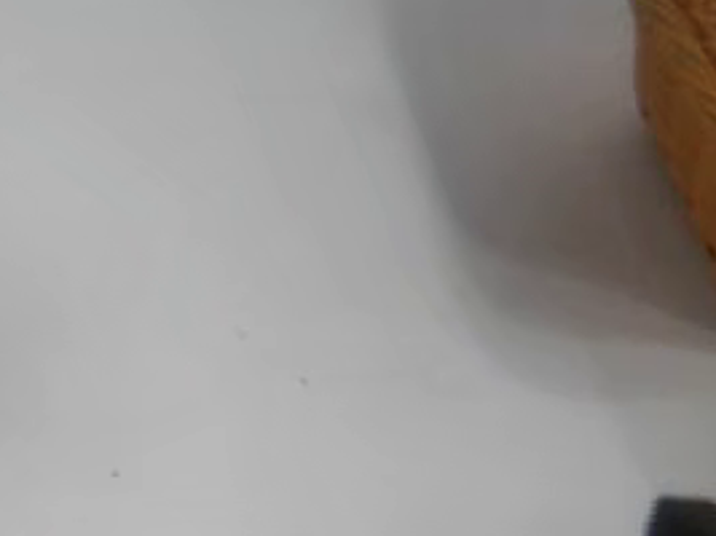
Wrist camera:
How much is the distance from the spot at pixel [379, 247] to the spot at pixel [551, 355], in millimetres? A rough figure will do. Tell me briefly.
I get 71 millimeters.

Camera distance of the spot at pixel [588, 448], in millimetres? A rough figure will do. Tell me briefly.
About 442 millimeters.

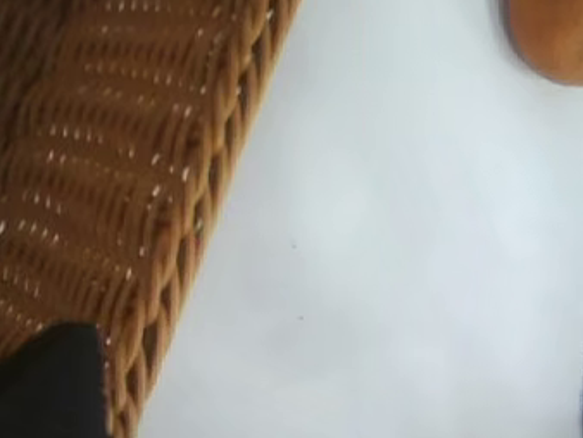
How much is the distance from the spot at pixel [245, 102] to the spot at pixel [532, 399], in millimetres? A rough figure will do. Tell me briefly.
I get 329 millimeters.

Camera distance of the spot at pixel [133, 428], in millimetres? A rough figure will do. Tell me briefly.
About 239 millimeters.

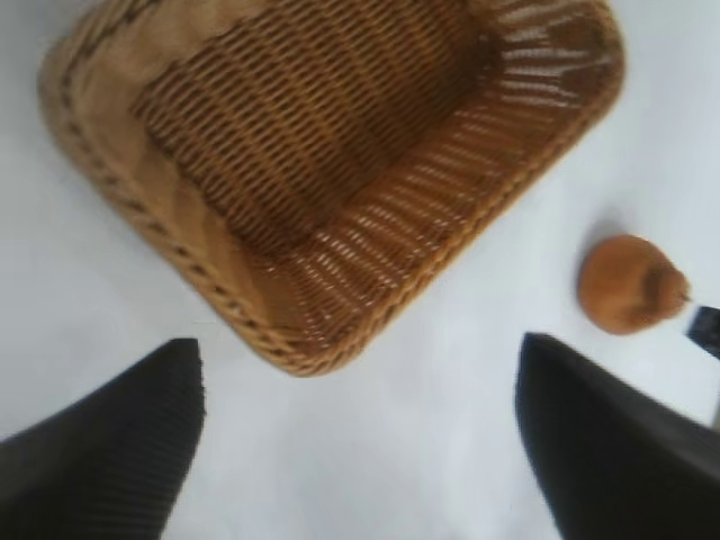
How much is the distance from the spot at pixel [329, 262] to the spot at pixel [329, 48], in millimetres? A rough figure will do. Tell me briefly.
I get 126 millimeters.

Camera distance of the spot at pixel [50, 113], in millimetres? A rough figure will do. Tell me briefly.
About 215 millimeters.

